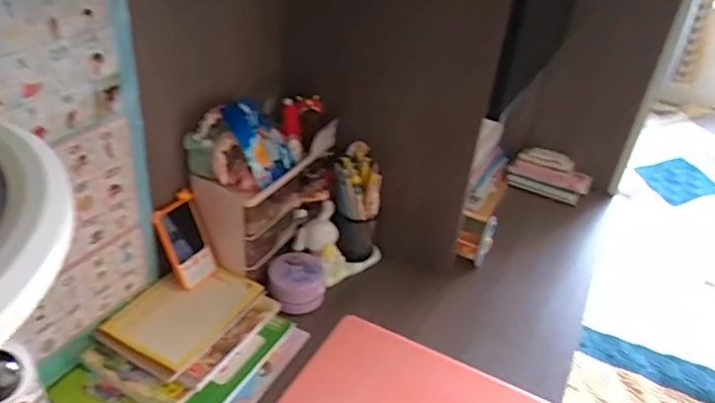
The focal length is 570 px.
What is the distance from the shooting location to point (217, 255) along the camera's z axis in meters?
0.81

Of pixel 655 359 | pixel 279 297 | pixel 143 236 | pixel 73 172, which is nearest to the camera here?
pixel 73 172

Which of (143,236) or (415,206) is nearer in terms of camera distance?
(143,236)

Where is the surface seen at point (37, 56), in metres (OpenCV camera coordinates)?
(-0.291, -0.131, 0.516)

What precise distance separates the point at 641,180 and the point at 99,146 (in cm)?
147.8

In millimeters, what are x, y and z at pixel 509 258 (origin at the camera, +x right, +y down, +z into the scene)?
(333, 125, 1248)

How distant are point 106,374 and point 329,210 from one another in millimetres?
376

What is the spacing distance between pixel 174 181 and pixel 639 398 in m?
0.94

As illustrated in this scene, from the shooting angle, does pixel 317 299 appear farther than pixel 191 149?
Yes

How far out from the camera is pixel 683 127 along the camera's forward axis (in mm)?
2041

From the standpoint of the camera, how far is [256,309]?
768 mm

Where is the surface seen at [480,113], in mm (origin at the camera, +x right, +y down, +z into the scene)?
(163, -117, 755)

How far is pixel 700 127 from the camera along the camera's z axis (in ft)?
6.43

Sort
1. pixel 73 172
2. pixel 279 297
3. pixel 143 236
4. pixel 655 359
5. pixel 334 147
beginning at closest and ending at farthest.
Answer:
pixel 73 172, pixel 143 236, pixel 279 297, pixel 334 147, pixel 655 359

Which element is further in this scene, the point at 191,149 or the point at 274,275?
the point at 274,275

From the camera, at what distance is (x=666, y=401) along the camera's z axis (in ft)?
3.54

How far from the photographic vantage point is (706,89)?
1784mm

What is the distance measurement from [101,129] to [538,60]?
786mm

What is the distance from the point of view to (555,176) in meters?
1.13

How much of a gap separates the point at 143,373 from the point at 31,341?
12.8 centimetres

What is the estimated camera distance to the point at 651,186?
160.5 centimetres

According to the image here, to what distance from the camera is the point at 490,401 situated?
71.5cm

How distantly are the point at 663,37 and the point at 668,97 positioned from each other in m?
1.26
